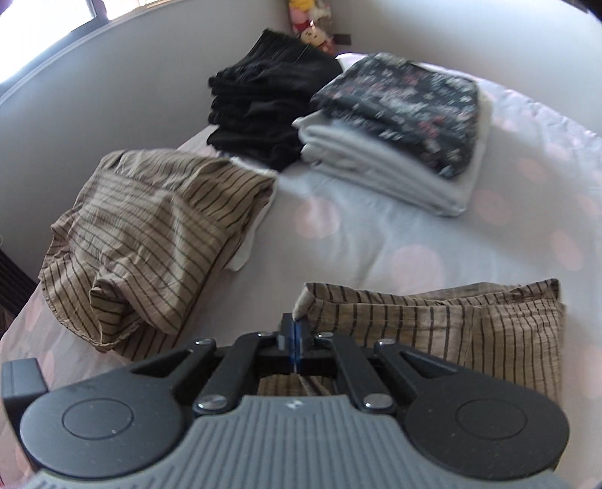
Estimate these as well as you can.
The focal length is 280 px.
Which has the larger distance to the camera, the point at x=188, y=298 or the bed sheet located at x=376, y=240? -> I think the bed sheet located at x=376, y=240.
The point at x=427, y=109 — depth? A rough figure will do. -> Close to 33cm.
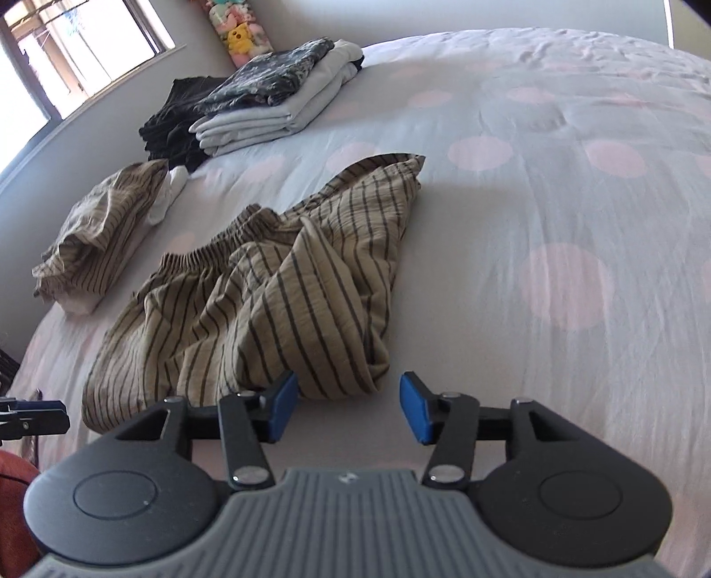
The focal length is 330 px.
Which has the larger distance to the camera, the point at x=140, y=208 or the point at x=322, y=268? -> I think the point at x=140, y=208.
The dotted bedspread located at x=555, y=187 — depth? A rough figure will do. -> Close to 24cm.
